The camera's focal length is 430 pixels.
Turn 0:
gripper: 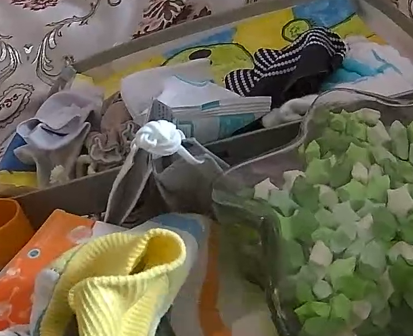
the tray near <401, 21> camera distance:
340 mm
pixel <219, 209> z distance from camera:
198 mm
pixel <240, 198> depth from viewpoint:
200 mm
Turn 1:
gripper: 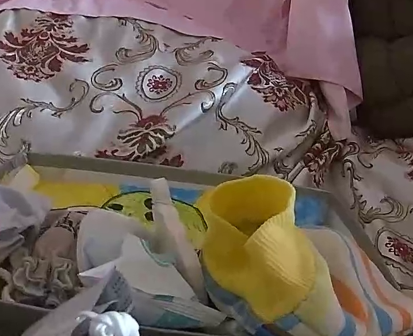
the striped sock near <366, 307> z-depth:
214 mm
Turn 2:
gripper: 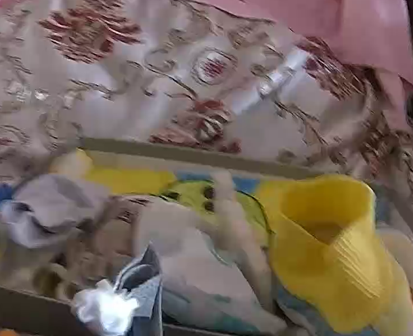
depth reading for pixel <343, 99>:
576 mm
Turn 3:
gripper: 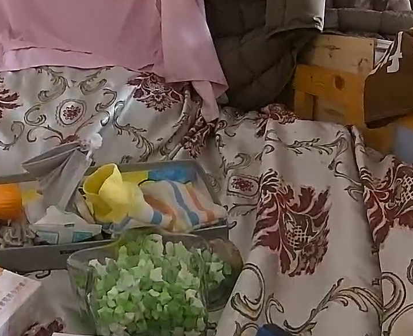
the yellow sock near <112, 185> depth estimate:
431 mm
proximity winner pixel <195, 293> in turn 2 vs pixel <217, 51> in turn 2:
pixel <195, 293> in turn 2
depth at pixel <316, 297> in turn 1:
182 mm
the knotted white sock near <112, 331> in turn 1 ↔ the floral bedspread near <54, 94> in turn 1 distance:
461 mm
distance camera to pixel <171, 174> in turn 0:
201 mm
